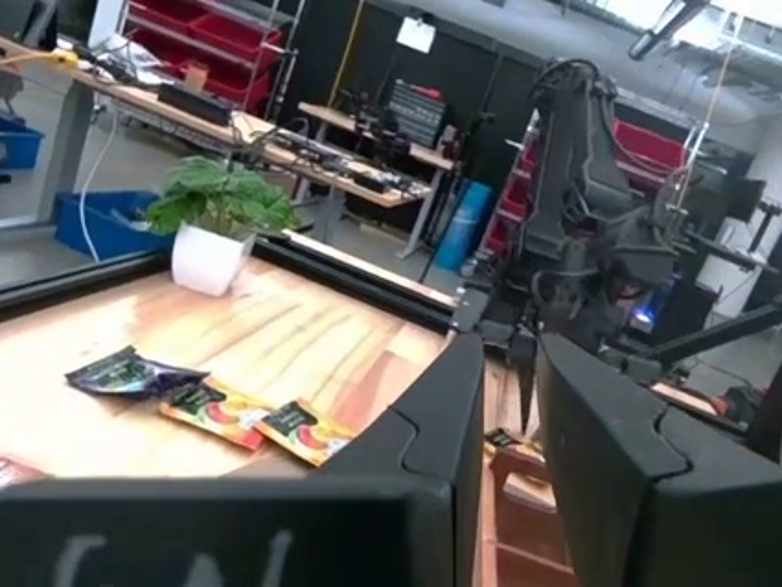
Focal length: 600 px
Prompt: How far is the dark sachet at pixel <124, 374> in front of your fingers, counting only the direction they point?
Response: 27.9 cm.

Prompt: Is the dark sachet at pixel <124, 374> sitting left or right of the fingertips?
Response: Left.

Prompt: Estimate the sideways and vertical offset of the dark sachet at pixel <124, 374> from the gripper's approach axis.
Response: Left: 25.4 cm, down: 16.9 cm.

